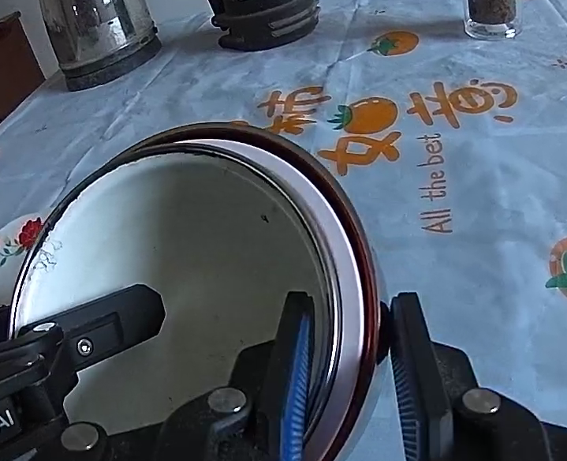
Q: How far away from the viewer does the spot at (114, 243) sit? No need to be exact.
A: 162 millimeters
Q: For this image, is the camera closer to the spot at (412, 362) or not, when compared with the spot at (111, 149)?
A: Yes
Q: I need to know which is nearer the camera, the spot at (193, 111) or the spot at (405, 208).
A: The spot at (405, 208)
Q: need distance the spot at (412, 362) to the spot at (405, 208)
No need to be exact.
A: 215 millimeters
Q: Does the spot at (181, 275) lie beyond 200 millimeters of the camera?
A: No
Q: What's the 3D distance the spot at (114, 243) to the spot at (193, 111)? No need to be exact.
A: 338 millimeters
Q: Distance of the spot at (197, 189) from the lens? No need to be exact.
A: 149 millimeters
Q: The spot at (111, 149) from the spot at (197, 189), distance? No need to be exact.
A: 356 millimeters
